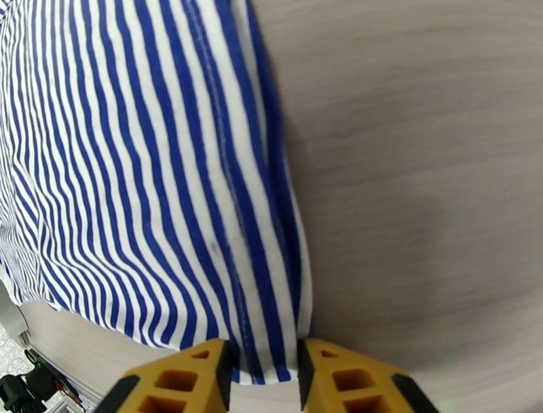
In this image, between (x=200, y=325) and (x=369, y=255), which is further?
(x=200, y=325)

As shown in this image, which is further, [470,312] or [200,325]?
[200,325]

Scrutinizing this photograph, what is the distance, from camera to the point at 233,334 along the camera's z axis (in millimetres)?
88

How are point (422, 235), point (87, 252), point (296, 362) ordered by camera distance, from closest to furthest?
point (422, 235), point (296, 362), point (87, 252)

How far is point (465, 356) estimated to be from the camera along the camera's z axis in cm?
7.2

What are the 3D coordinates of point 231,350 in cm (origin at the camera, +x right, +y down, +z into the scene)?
(-1.4, 4.9, 9.0)

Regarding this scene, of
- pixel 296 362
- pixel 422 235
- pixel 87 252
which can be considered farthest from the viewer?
pixel 87 252

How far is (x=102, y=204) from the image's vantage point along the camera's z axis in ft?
0.304

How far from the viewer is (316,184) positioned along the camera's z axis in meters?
0.070

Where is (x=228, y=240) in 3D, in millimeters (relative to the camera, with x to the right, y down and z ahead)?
(-12, 8, 79)

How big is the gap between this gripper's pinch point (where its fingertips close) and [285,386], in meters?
0.029

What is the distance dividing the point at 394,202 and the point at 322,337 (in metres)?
0.051

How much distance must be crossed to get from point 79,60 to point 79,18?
2.2cm

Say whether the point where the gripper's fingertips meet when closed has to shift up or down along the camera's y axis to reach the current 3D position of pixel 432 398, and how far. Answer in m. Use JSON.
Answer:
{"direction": "down", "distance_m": 0.031}

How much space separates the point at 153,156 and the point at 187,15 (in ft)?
0.139

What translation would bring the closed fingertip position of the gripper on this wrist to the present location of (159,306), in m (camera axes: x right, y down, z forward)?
(-0.046, -0.011, 0.010)

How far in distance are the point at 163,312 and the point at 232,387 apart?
0.053 m

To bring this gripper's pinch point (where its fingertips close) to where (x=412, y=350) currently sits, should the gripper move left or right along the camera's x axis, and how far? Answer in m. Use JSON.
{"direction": "right", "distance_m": 0.045}

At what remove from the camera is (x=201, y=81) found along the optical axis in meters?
0.066

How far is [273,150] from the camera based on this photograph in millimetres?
69

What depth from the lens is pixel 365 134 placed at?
0.062 m

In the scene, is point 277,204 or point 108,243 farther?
point 108,243

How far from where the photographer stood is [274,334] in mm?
83

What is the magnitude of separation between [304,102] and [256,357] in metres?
0.080

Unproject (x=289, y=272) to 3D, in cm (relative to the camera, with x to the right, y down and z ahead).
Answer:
(0.5, 1.7, 7.7)

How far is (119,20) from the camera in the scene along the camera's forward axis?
6.7cm

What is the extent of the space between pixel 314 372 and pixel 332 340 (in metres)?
0.021
